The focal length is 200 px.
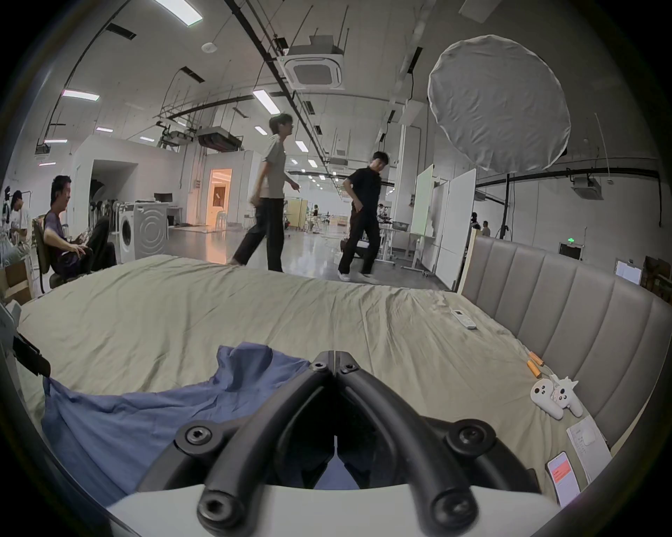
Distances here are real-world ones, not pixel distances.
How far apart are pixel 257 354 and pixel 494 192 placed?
33.109 ft

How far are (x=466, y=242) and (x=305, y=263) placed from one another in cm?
247.7

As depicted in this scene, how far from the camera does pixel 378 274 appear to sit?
3118 millimetres

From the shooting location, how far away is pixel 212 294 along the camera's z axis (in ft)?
2.071

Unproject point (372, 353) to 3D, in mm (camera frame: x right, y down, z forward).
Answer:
(91, 212, 464)

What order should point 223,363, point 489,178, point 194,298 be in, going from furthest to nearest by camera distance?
1. point 489,178
2. point 194,298
3. point 223,363

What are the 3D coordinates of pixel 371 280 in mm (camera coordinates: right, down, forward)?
(490, 160, 2762)

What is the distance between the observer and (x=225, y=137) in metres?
5.068

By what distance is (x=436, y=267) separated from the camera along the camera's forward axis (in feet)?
10.551

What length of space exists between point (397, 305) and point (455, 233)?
2447 mm

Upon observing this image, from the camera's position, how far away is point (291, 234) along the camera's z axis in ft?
20.274

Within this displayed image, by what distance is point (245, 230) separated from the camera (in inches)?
245.17

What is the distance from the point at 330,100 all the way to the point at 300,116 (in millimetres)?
1723

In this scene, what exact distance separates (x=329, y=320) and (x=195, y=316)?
0.410 metres

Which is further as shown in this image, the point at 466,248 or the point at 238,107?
the point at 238,107

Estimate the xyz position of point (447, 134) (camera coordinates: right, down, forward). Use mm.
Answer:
(667, -805, 887)

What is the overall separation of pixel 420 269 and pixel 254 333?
143.55 inches

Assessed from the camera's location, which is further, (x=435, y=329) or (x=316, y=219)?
(x=316, y=219)

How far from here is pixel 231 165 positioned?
600.9 cm

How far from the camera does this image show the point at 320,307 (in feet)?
2.231

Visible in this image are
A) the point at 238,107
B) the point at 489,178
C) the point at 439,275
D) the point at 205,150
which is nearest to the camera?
the point at 439,275

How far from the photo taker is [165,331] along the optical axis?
0.368m

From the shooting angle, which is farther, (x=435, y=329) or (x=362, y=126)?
(x=362, y=126)
